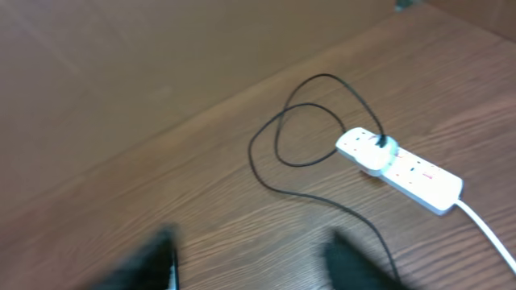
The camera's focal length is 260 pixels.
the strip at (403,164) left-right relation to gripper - Right
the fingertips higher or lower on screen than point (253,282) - Higher
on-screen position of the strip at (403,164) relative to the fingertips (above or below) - Above
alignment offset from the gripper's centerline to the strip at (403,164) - 0.25 m right; 0.14 m down
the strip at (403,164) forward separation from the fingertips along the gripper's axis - 0.32 m
